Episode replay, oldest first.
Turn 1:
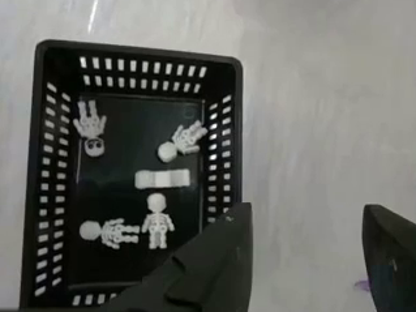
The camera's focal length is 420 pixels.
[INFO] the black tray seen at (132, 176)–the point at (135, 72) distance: 2.6 inches
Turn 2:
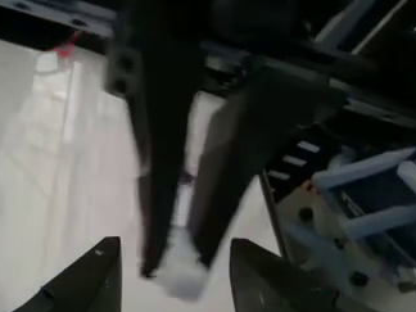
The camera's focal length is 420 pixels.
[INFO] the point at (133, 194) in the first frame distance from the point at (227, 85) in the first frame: 3.7 inches
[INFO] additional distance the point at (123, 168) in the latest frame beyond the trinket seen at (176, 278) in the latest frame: 13.2 inches
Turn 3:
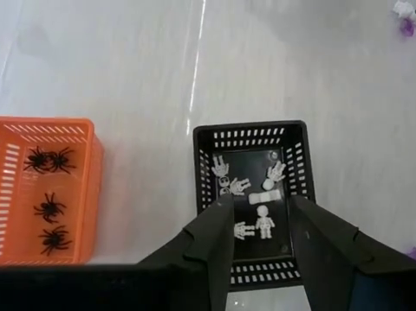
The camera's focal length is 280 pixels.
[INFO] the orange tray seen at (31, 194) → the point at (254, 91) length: 10.8 inches
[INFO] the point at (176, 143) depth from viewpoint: 13.0 inches
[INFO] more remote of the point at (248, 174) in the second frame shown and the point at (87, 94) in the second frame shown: The point at (87, 94) in the second frame shown
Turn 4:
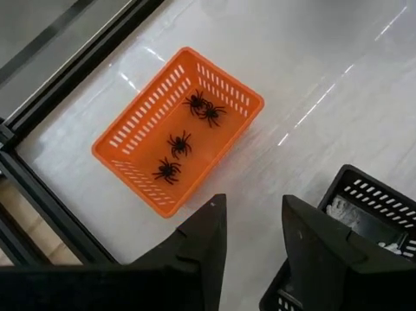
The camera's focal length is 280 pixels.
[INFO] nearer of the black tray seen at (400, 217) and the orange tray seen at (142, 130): The black tray
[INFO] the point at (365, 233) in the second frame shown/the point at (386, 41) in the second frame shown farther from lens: The point at (365, 233) in the second frame shown
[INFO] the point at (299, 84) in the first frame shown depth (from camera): 12.3 inches
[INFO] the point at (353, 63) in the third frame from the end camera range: 5.9 inches
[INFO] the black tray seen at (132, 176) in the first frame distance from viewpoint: 11.1 inches
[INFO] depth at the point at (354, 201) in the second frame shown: 55.8 inches
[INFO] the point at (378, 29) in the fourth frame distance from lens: 13.1 inches
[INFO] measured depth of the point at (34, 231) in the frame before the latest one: 12.4 inches
